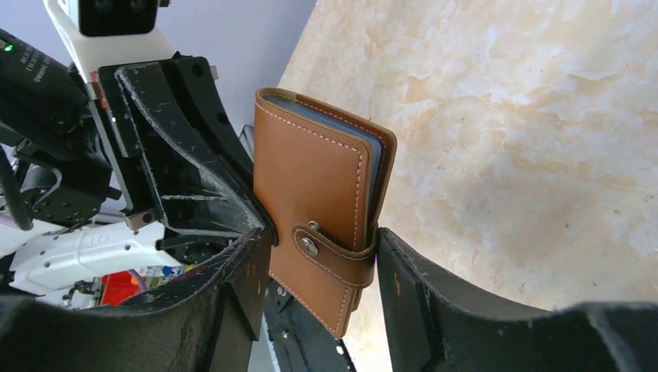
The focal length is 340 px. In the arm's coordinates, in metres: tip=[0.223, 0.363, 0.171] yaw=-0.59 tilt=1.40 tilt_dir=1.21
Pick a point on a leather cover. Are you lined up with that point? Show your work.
Leather cover: at (313, 163)
Going straight down, the gripper lands at: (320, 234)
Gap right in the image ≈ 0.015 m (measured in the arm's xy plane; from this camera angle, the point appears left of the landing spot)
Gap up in the image ≈ 0.024 m
Image right, in the arm's axes = (cos(yaw), sin(yaw)) = (cos(-0.59), sin(-0.59)) = (0.831, -0.556)
Image up, in the arm's axes = (-sin(yaw), cos(yaw)) = (0.556, 0.831)
Move = gap right · image right + gap up · image up = 0.015 · (0.831, -0.556) + 0.024 · (0.556, 0.831) = (0.026, 0.012) m
Goal = tip + move = (0.223, 0.363) + (0.026, 0.012) = (0.249, 0.375) m
Distance to move = √(0.026² + 0.012²) = 0.029 m
Lined up (within 0.02 m)? 0.029 ≥ 0.02, so no
